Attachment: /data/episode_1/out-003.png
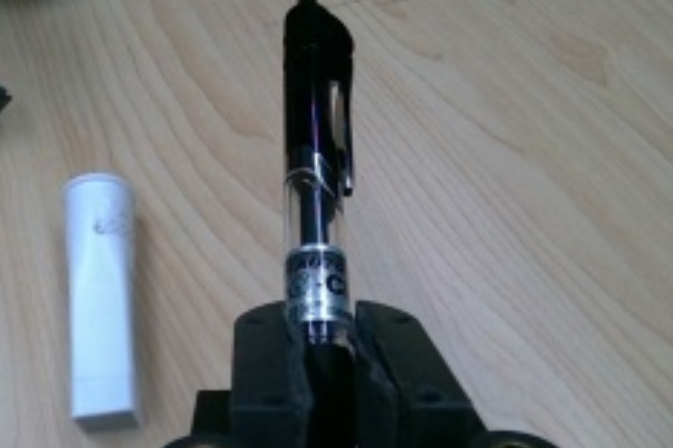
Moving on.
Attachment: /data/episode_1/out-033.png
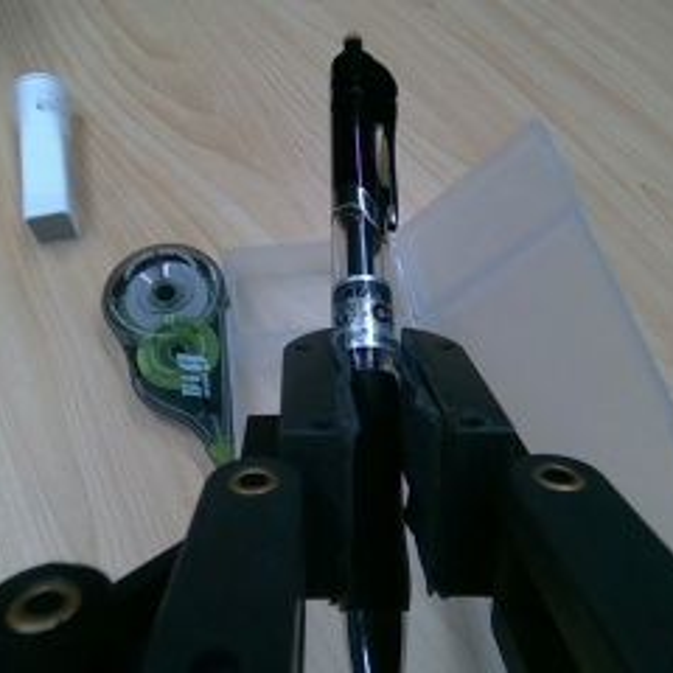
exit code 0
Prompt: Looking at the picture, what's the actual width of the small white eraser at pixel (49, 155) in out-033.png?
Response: 2.2cm

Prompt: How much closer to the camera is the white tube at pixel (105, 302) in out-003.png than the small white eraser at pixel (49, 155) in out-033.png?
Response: 6.9cm

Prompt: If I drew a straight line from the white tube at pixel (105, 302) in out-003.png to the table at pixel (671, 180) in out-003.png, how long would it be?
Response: 23.6cm

